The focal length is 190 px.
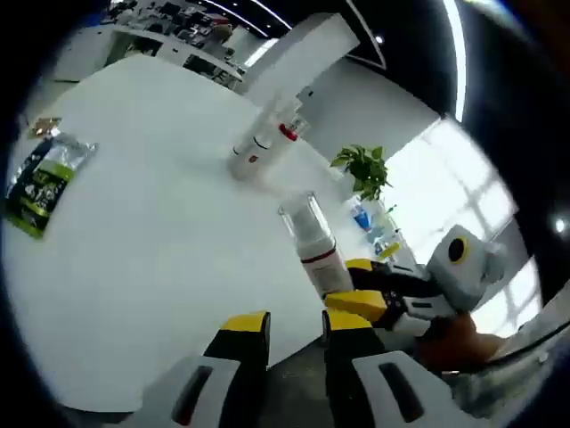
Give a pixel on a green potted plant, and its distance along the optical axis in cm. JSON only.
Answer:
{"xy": [363, 168], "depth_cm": 100.9}

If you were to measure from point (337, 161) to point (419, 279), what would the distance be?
1141 millimetres

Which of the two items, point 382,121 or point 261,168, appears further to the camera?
point 382,121

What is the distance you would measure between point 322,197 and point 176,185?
22.44 inches

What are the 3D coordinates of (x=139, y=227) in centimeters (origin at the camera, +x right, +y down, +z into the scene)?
(-16.0, 0.2, 14.6)

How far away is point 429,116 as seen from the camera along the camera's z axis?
1.85m

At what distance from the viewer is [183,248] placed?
0.18 m

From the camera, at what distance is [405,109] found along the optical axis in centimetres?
205.4

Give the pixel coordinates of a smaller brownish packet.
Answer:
[42, 128]

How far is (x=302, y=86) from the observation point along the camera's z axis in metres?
2.29

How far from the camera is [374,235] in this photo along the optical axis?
3.197ft

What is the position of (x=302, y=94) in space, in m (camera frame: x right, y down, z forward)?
(0.171, -2.589, 3.041)

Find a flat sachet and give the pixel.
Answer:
(42, 183)

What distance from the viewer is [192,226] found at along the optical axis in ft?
0.68

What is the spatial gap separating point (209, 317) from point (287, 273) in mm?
156

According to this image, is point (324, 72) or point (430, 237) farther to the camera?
point (324, 72)

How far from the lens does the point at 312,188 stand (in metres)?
0.68

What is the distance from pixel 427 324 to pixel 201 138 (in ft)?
1.51

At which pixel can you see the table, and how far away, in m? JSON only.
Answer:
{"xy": [152, 285], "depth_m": 0.130}

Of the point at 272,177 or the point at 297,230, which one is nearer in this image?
the point at 297,230

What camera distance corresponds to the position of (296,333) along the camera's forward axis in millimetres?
230
